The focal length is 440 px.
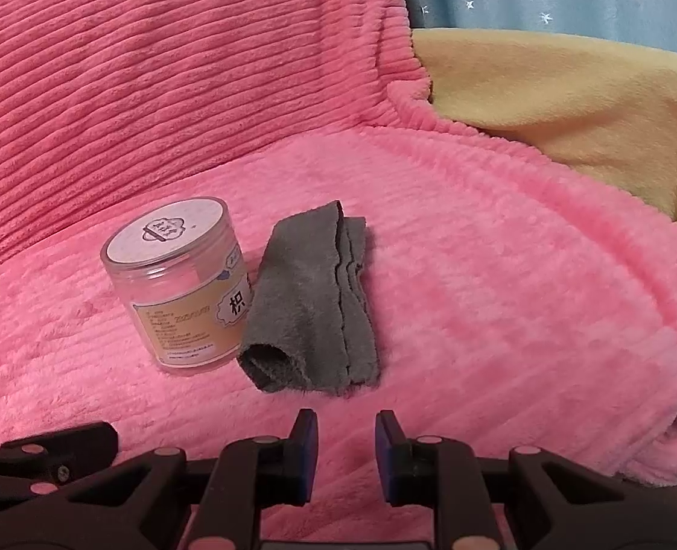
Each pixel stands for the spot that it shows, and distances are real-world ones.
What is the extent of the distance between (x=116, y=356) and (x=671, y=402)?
13.83 inches

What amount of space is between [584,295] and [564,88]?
256 mm

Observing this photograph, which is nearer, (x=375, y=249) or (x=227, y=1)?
(x=375, y=249)

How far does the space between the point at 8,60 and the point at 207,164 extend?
30.3 centimetres

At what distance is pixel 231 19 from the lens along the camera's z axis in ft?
1.66

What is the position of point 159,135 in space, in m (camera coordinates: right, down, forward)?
(-0.221, -0.177, 0.516)

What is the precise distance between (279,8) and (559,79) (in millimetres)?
365

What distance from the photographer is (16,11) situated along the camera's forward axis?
37.0cm

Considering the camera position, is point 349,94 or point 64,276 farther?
point 349,94

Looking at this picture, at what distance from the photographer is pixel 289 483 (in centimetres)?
8.8

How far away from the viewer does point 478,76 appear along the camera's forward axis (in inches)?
19.92

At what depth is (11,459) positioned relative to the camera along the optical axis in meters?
0.10

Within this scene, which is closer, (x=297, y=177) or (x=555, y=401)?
(x=555, y=401)

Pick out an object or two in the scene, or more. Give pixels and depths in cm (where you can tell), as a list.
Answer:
- folded grey cloth (314, 308): 25.3 cm
- clear plastic jar (180, 295)
- yellow cover (595, 105): 37.2 cm
- pink ribbed blanket (505, 286): 28.3 cm

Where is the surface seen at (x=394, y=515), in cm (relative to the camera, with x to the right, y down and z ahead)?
(2.3, 9.9, 16.7)

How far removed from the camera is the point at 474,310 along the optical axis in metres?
0.27

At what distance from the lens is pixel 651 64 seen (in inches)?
11.72

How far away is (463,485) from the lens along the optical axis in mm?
73
